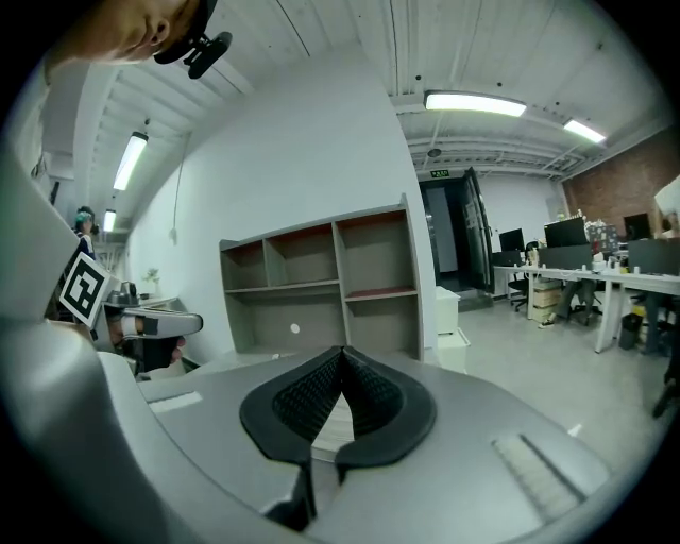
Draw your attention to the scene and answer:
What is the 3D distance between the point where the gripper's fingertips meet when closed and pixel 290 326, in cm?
72.0

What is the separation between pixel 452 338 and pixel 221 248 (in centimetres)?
146.0

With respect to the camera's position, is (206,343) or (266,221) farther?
(206,343)

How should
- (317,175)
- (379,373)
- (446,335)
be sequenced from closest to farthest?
(379,373), (317,175), (446,335)

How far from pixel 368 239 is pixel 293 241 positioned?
338mm

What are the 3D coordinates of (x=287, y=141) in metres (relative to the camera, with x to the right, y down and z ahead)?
(-0.304, -0.697, 0.725)

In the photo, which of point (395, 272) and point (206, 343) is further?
point (206, 343)

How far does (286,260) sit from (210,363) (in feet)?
2.103

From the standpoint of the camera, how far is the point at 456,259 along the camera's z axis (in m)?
3.036

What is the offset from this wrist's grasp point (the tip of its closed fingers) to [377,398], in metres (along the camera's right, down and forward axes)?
(0.025, 0.012, -0.040)

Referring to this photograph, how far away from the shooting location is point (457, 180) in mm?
2714

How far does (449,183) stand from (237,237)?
401.5 cm

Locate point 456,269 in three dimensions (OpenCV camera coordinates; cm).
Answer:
(245.3, 2.7, 304.0)

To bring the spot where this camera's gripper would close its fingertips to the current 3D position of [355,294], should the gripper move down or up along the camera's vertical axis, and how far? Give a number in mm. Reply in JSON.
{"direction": "down", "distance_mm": 45}

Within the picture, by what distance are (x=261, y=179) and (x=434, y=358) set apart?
1.179 m

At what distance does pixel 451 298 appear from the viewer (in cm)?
92.7

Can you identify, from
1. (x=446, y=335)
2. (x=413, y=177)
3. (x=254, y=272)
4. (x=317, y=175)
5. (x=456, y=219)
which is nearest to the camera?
(x=413, y=177)

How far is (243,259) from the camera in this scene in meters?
0.786

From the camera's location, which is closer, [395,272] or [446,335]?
[395,272]

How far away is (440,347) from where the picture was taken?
82.5cm

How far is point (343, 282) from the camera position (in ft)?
1.807

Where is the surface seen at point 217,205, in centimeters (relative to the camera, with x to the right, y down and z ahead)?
(-83.8, -41.9, 87.4)

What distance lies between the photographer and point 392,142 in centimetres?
59.7

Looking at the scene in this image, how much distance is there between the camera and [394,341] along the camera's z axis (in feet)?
2.042

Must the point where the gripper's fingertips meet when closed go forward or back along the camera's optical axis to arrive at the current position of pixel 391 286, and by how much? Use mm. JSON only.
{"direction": "forward", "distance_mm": 511}

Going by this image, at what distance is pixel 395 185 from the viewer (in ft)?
1.983

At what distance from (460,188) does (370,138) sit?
3421 mm
